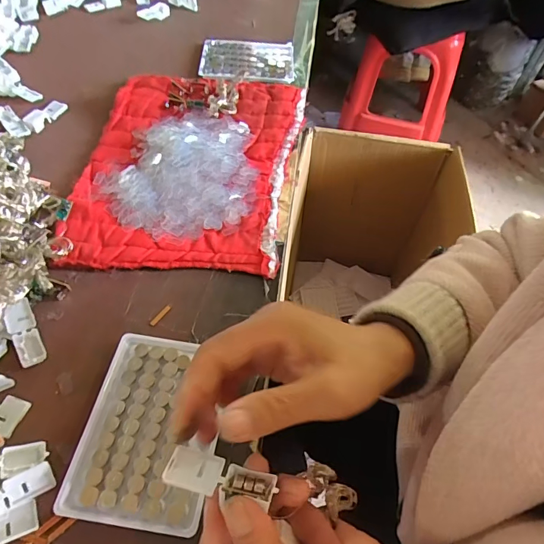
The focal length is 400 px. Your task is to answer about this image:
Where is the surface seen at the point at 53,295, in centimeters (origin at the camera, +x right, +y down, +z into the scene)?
(-19.3, 2.1, 36.3)

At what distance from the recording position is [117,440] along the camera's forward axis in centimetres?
28.6

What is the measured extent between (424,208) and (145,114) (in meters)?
0.756

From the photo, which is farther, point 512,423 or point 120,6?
point 120,6

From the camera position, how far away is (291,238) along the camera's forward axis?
42.76 inches

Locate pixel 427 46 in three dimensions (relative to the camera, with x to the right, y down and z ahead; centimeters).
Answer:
(47.5, -68.5, 122.7)

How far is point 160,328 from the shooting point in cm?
35.1

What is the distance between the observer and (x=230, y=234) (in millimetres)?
408

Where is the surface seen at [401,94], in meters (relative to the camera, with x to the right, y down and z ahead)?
(0.556, -0.761, 1.727)

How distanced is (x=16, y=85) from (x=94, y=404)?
44.1 cm

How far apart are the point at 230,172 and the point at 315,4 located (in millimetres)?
448

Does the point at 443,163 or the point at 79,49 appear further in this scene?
the point at 443,163

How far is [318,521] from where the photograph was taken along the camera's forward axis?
0.716 ft

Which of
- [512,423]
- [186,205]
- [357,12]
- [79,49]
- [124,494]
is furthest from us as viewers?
[357,12]

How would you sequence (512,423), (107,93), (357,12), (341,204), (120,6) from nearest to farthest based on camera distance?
(512,423), (107,93), (120,6), (341,204), (357,12)

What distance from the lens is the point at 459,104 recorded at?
1.751 m

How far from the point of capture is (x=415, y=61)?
1492mm

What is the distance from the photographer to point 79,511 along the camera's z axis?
0.262 metres

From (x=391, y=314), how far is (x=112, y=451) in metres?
0.214

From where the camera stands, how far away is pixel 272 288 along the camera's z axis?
1.243ft

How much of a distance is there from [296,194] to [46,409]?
79.6 centimetres

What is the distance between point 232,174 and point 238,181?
10 mm
